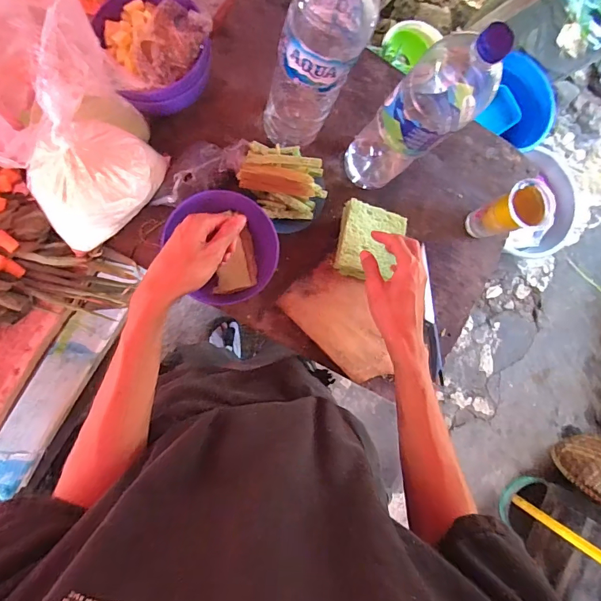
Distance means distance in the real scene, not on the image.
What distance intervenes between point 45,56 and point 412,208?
20.75 inches

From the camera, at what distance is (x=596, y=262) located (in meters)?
1.740

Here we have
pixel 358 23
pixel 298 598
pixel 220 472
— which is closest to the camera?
pixel 298 598

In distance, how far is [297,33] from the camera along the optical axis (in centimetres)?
40.7

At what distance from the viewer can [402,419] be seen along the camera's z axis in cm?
46.2

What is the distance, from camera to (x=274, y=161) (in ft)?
1.852

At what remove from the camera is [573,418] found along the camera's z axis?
5.527 ft

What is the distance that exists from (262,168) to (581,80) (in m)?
1.897

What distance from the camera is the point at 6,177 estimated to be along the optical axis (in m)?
0.536

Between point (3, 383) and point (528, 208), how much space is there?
78.0 cm

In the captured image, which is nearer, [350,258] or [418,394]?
[418,394]

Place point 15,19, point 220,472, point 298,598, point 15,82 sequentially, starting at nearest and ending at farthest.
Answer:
point 298,598 < point 220,472 < point 15,19 < point 15,82

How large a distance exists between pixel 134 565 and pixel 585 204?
6.957 ft

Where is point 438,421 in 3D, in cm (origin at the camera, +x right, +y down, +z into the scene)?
(15.7, 13.7, 45.0)

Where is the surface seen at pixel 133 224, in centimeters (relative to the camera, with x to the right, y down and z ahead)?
(-24.2, -11.1, 57.5)

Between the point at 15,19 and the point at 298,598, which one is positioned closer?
the point at 298,598

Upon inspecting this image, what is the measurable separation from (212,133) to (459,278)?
0.469 metres

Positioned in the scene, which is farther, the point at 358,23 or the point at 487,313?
the point at 487,313

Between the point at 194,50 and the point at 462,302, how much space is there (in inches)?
21.76

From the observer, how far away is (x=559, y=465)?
4.757 ft

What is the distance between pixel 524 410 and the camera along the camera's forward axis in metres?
1.636

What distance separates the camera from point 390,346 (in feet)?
1.558

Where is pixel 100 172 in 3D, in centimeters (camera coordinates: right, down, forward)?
(-23.0, -14.7, 45.6)
